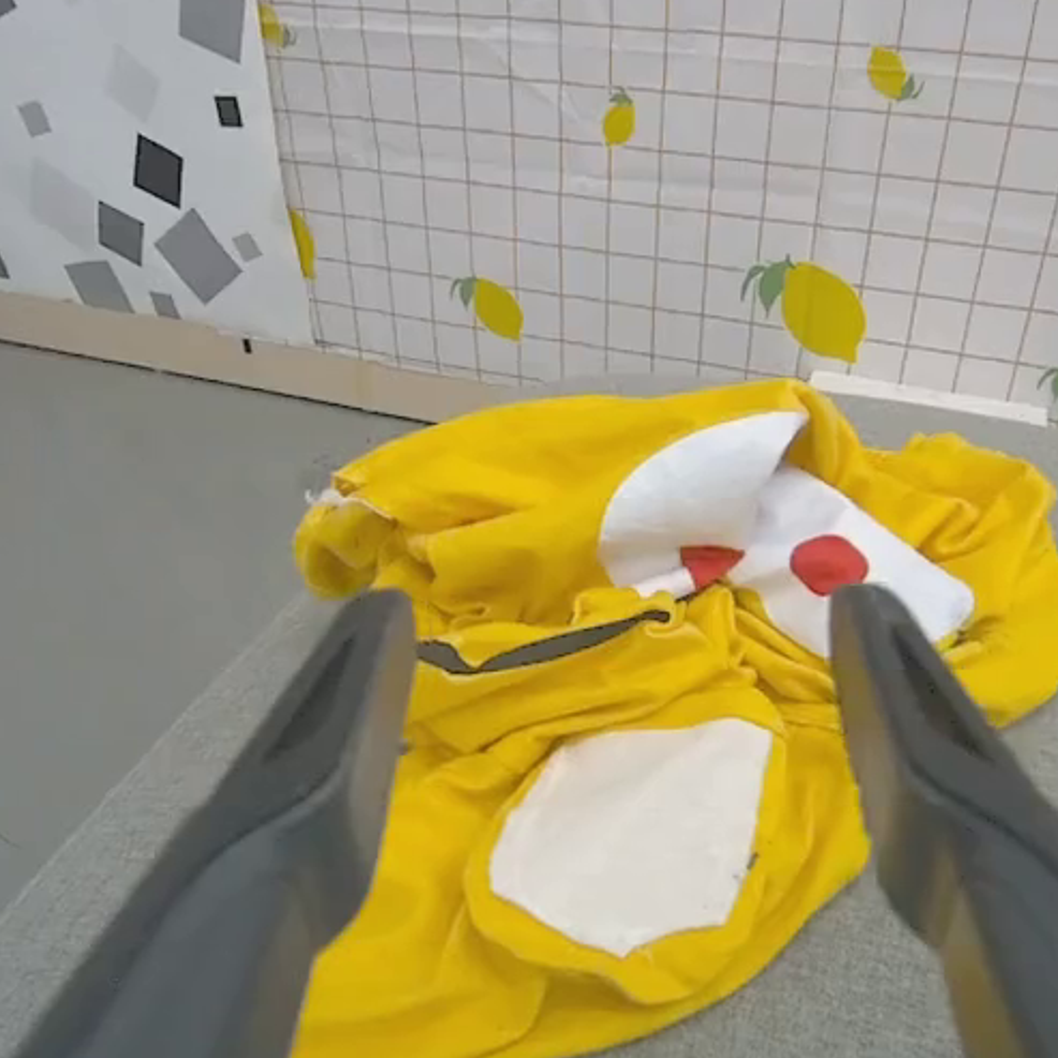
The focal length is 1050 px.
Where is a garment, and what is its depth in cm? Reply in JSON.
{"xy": [616, 537], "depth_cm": 28.1}
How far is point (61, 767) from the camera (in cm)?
83.8
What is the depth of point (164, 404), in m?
1.330
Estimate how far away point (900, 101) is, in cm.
87.8
